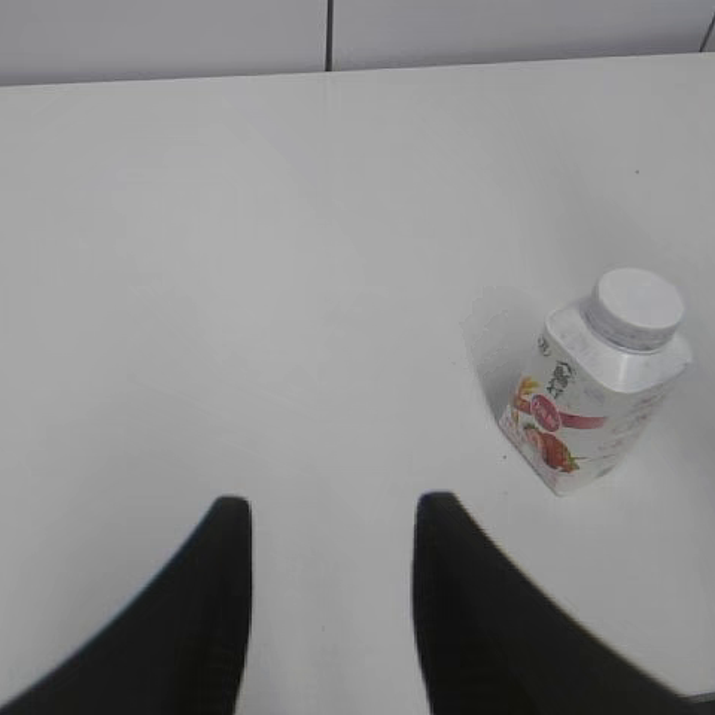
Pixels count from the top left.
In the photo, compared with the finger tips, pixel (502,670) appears lower.
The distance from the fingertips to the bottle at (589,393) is 23.5 cm.
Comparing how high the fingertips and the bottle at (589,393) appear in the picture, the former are lower.
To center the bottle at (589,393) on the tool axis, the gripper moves 11.6 cm right and 6.9 cm down.
